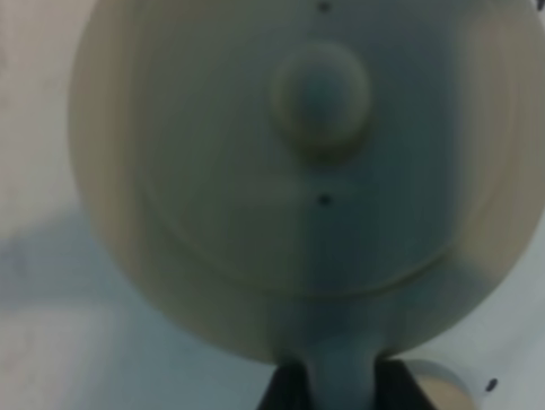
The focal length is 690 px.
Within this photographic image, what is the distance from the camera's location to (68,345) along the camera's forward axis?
0.22m

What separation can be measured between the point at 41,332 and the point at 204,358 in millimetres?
57

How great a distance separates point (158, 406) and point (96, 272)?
0.195ft

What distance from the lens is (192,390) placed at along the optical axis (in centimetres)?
24.5

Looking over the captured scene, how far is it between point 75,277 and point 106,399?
48mm

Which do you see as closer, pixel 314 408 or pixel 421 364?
pixel 314 408

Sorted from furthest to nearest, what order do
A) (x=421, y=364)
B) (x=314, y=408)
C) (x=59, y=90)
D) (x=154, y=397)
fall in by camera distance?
1. (x=421, y=364)
2. (x=154, y=397)
3. (x=59, y=90)
4. (x=314, y=408)

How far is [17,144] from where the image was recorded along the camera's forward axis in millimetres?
190

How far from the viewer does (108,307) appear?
0.22m

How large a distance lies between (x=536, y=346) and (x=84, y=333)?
0.23m

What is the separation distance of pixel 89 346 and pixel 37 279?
3.0 cm

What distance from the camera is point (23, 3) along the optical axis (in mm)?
180

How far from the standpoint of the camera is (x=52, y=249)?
0.670ft

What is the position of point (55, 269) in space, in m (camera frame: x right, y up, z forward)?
(-0.064, -0.019, 0.207)

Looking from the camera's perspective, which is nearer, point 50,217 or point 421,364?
point 50,217

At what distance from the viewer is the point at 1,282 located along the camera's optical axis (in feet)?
0.66

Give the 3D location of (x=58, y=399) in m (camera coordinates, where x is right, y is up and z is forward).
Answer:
(-0.068, -0.062, 0.225)

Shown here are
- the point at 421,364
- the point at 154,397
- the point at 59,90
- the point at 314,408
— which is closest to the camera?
the point at 314,408

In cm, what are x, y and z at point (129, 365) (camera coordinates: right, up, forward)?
(-4.7, -5.3, 23.1)

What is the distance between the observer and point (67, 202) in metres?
0.20

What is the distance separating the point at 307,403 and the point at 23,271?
128 millimetres

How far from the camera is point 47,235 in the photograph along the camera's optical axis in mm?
202
